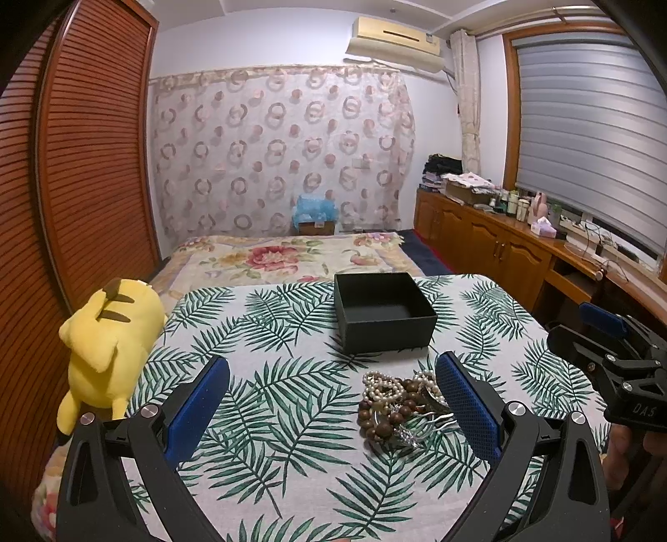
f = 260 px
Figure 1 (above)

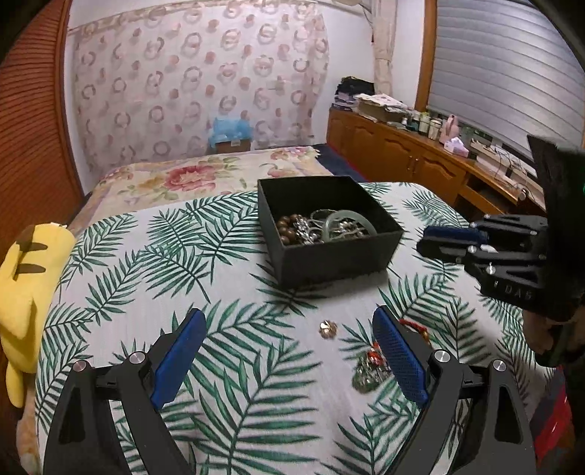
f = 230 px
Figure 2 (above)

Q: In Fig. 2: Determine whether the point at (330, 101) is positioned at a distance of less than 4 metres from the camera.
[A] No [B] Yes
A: B
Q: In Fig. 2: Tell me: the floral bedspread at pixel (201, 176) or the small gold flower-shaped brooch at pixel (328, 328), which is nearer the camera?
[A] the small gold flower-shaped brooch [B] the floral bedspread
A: A
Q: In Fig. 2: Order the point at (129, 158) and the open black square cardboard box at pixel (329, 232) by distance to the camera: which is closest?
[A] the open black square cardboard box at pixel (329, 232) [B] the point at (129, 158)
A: A
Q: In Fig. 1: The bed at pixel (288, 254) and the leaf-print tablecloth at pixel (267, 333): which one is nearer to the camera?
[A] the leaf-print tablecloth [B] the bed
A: A
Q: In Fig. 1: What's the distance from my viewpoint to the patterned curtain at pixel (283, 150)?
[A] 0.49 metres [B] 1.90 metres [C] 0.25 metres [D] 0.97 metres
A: B
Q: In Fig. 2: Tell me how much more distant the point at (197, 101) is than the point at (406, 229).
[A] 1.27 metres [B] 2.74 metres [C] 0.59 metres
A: A
